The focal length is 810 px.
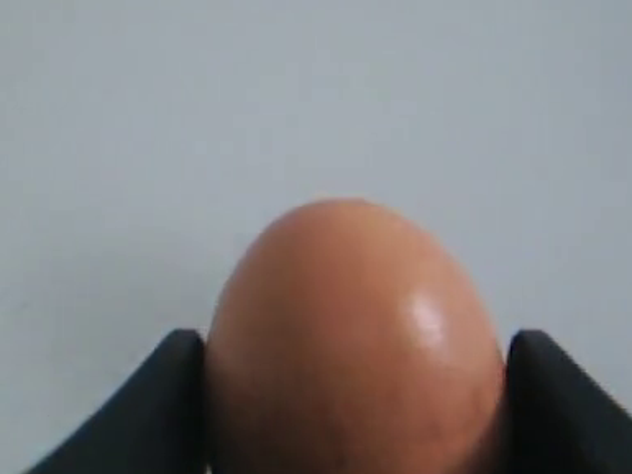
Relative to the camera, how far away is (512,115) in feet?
1.334

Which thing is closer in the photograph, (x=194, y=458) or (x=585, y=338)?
(x=194, y=458)

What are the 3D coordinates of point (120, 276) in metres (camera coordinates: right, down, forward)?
(-0.102, 0.020, 0.434)

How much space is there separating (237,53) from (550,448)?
34.0 cm

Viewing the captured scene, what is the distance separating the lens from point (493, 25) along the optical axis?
1.311 ft

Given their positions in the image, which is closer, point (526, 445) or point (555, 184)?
point (526, 445)

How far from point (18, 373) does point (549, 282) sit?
282 mm

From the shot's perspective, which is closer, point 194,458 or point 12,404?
point 194,458

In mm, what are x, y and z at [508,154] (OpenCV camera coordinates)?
(99, -42, 410)

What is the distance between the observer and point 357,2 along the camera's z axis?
40.1cm

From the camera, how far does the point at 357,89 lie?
409 mm

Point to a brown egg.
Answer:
(357,401)

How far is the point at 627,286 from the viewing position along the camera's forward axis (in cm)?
42.3

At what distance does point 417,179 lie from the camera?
0.415 meters

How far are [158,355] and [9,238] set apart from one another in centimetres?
35.5

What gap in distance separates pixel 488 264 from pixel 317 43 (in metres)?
0.146

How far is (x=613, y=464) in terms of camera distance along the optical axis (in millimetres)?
83

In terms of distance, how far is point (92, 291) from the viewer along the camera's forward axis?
43.6 cm
